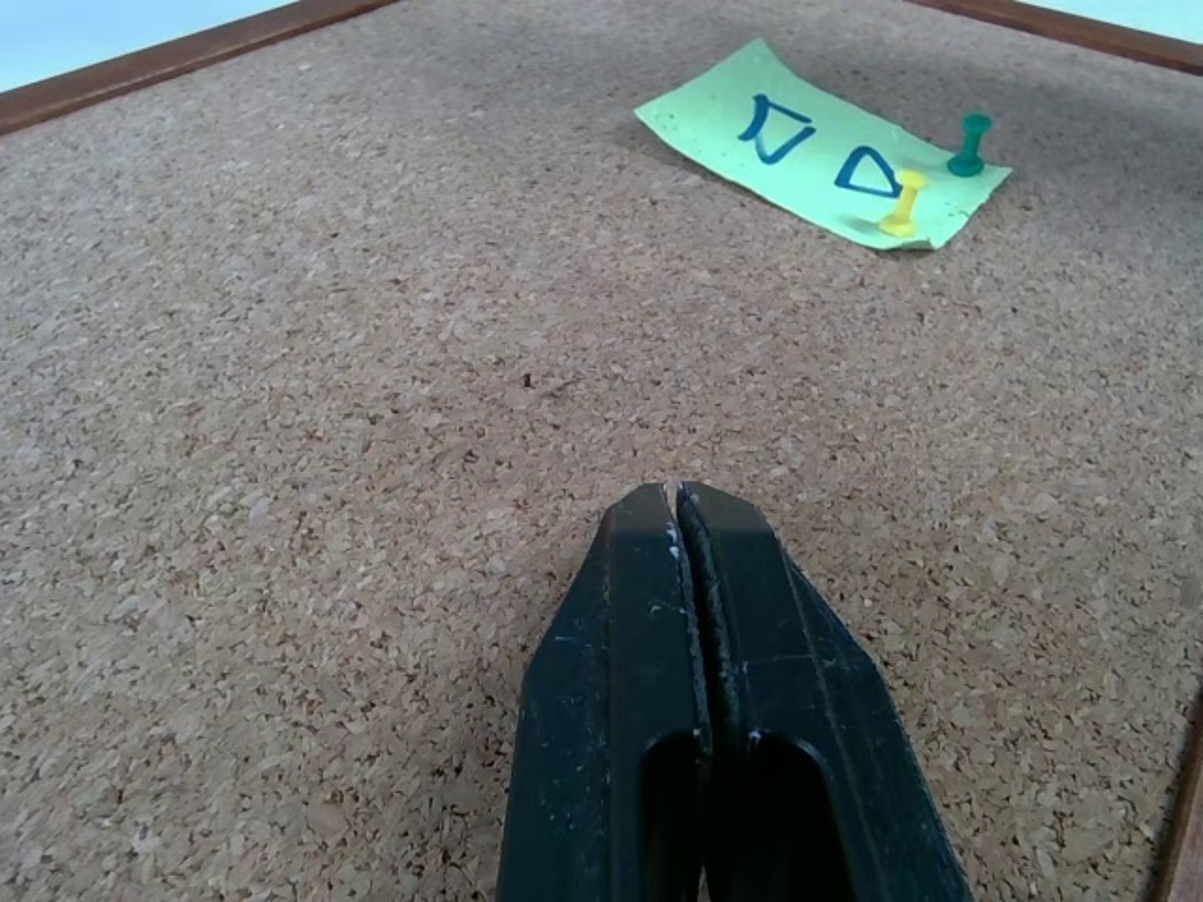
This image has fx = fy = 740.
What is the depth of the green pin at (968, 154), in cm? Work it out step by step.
Physical span ≈ 1.6 cm
Edge pixels: (960, 177), (983, 113)
Apparent span = √((983 - 960)² + (177 - 113)²) = 68 px
Depth = focal length × physical span / apparent span = 740 × 1.6 / 68 = 17.4 cm
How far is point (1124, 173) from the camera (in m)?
0.18
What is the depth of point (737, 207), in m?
0.16
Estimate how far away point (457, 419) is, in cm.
12.1
